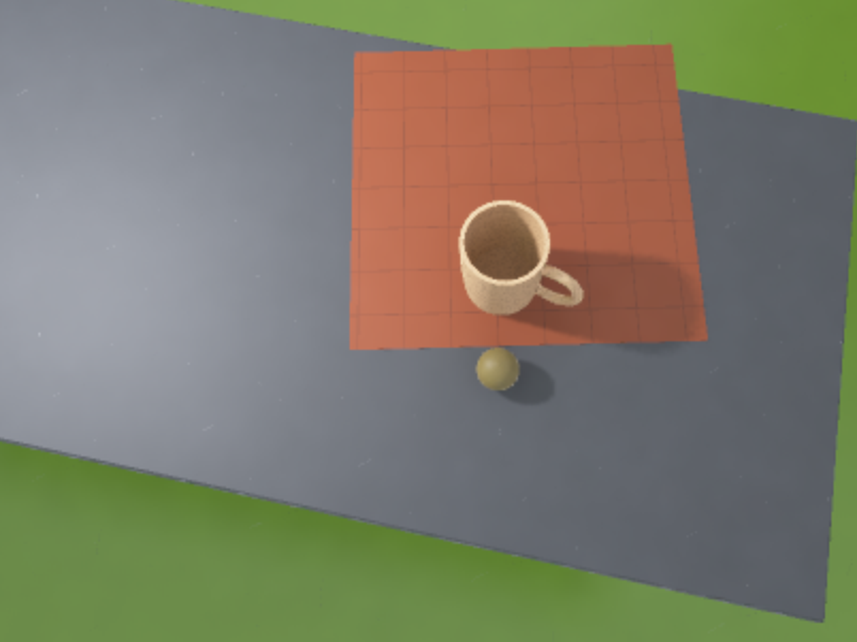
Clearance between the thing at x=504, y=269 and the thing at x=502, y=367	3.7 centimeters
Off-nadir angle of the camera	16°
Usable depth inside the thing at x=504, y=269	10.3 centimeters
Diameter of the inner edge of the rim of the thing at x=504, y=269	7.2 centimeters
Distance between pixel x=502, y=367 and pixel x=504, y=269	11.2 centimeters
